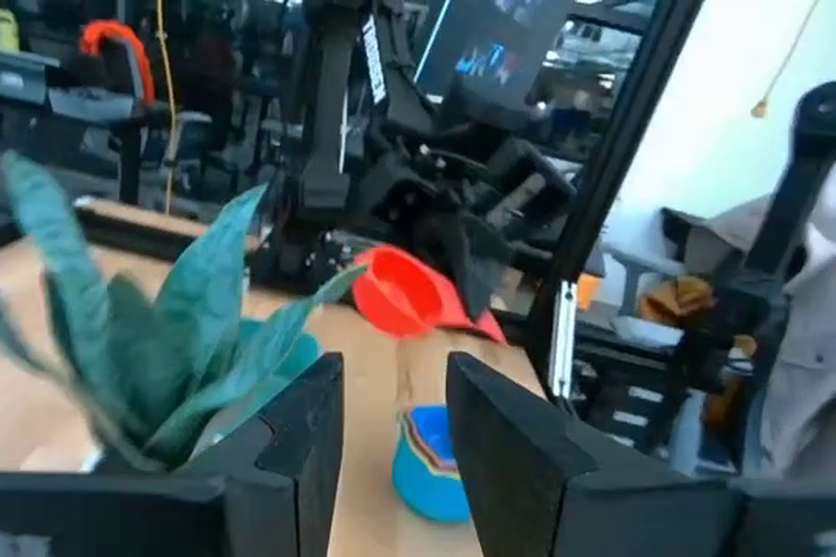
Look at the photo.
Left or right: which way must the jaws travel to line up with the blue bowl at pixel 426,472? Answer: From what I can see, right.
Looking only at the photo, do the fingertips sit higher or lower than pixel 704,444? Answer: In the photo, the fingertips appear higher than pixel 704,444.
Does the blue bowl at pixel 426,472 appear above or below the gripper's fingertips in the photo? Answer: In the photo, the blue bowl at pixel 426,472 is below the gripper's fingertips.
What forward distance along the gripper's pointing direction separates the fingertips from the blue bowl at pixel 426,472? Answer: Still 21.7 centimetres.
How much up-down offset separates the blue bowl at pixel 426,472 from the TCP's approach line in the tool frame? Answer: Shift 21.3 centimetres down to line up.
